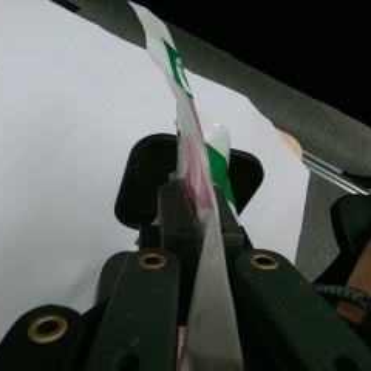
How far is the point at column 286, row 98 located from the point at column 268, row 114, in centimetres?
16.8 centimetres
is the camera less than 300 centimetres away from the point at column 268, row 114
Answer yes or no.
yes
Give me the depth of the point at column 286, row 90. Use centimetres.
155.1 centimetres
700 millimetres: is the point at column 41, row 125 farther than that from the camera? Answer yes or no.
no
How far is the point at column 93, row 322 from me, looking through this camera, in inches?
2.4 inches
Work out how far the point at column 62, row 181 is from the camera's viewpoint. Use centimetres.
30.9 centimetres
